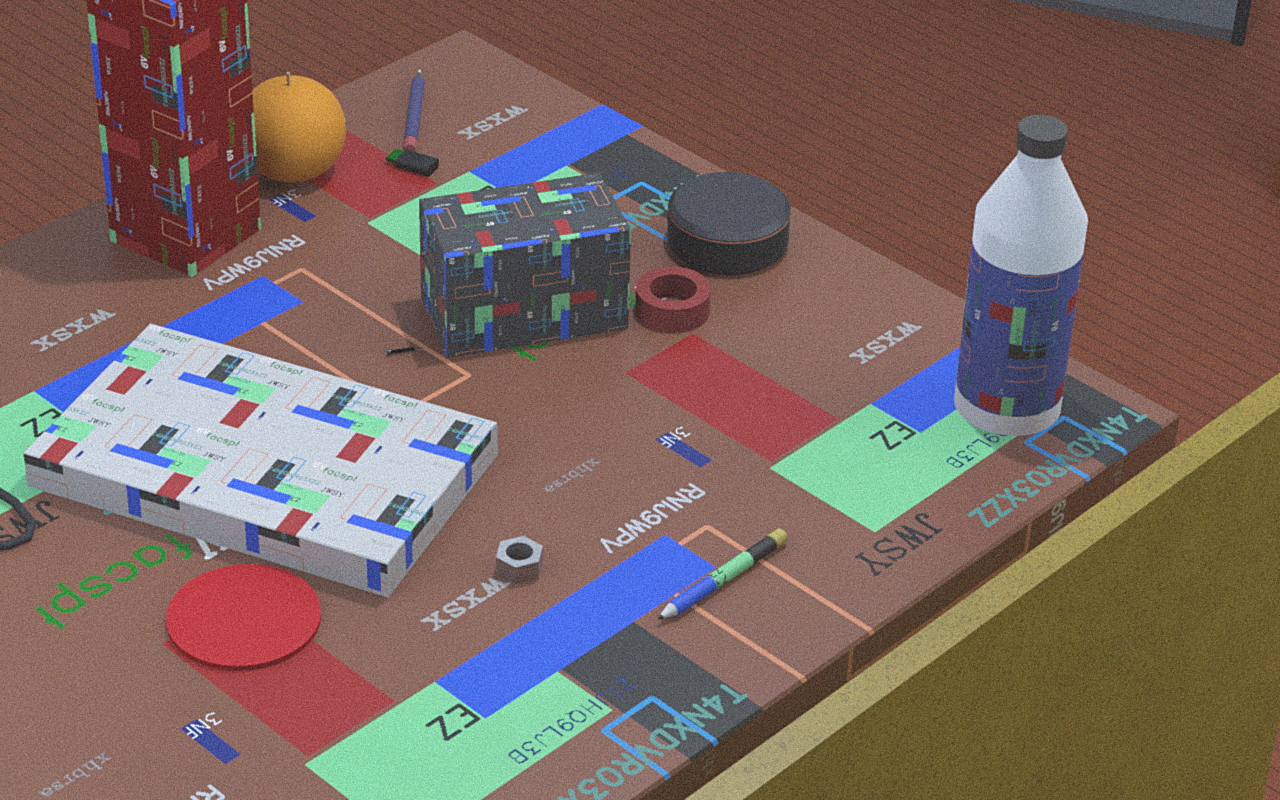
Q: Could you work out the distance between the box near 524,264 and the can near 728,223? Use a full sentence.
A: The box near 524,264 and the can near 728,223 sit about 0.17 m from each other.
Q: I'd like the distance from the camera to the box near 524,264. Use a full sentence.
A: From the viewpoint of this photo, the box near 524,264 is 1.89 m away.
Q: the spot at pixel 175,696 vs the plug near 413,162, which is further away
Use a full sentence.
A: For the spot at pixel 175,696 versus the plug near 413,162, the deeper object is the plug near 413,162.
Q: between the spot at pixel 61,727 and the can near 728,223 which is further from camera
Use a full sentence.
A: Seen from the camera, of the spot at pixel 61,727 and the can near 728,223 the further one is the can near 728,223.
